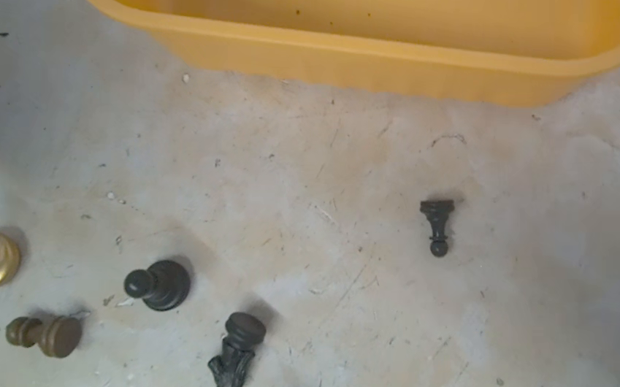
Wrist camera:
From the camera, how far is the spot at x=431, y=312 (cm)? Answer: 21.7 cm
distance the spot at x=174, y=33 and the spot at x=101, y=9
Use cm. Answer: 2.6 cm
does the camera sit more than 34 cm from the spot at x=222, y=210
True or false? Answer: False
In this picture, how far from the camera is the spot at x=174, y=33 (cm)? Answer: 19.2 cm
I need to know: is the spot at x=595, y=23 over 16 cm from the camera? True or false? Answer: True
How far does the spot at x=85, y=255 lie from the point of view of this shot (cm)? Answer: 24.7 cm
